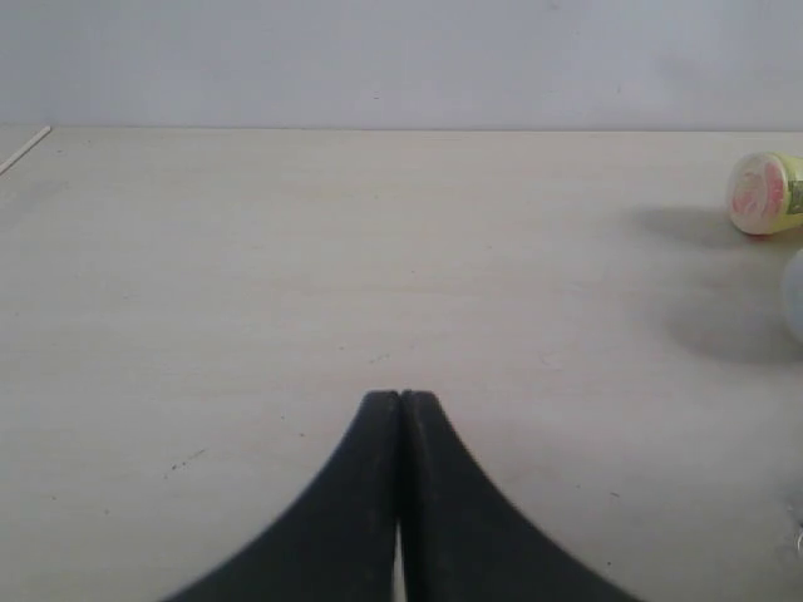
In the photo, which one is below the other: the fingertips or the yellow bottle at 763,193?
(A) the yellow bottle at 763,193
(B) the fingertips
B
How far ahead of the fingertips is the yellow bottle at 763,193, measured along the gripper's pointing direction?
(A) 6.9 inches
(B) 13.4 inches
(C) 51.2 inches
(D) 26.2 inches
B
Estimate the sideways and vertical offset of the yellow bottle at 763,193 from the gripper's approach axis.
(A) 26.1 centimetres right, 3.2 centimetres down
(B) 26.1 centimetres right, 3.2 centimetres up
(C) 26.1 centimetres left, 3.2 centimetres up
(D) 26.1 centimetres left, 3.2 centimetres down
A
